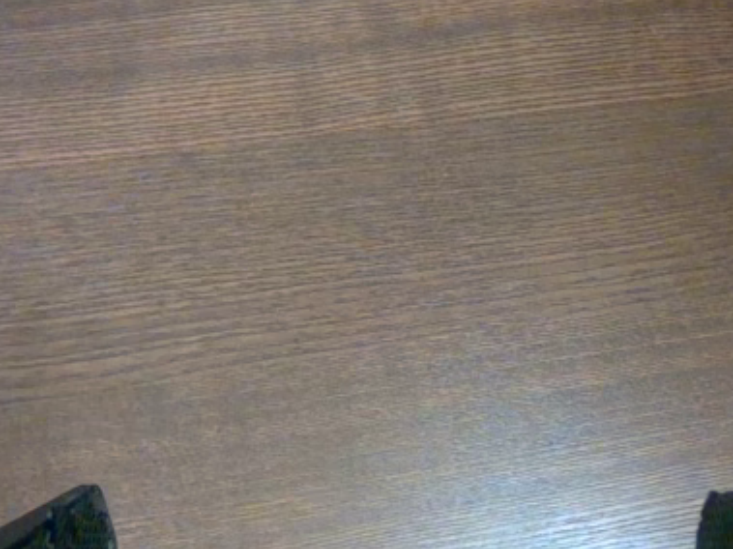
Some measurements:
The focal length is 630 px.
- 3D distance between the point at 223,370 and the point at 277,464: 51 millimetres.
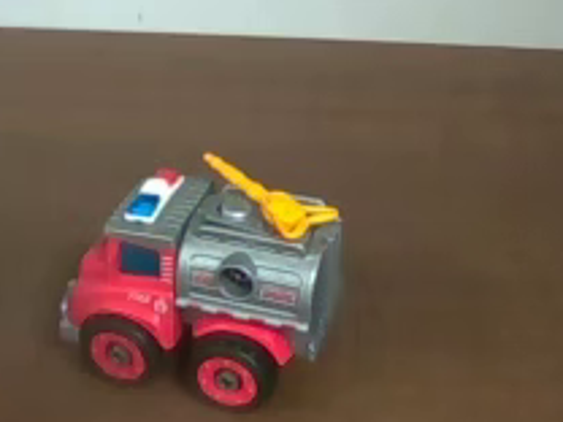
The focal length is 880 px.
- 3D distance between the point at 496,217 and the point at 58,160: 233 millimetres.
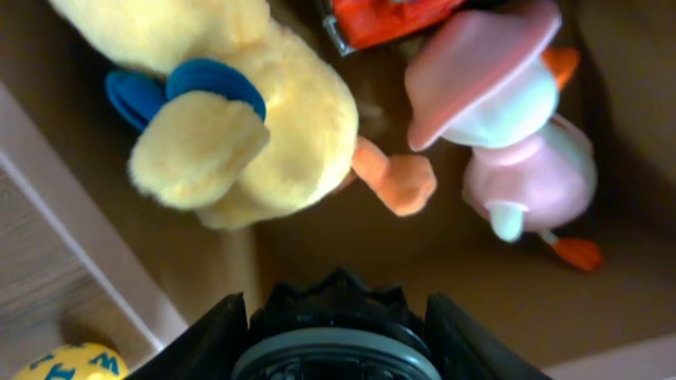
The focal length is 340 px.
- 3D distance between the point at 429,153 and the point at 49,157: 155 millimetres.
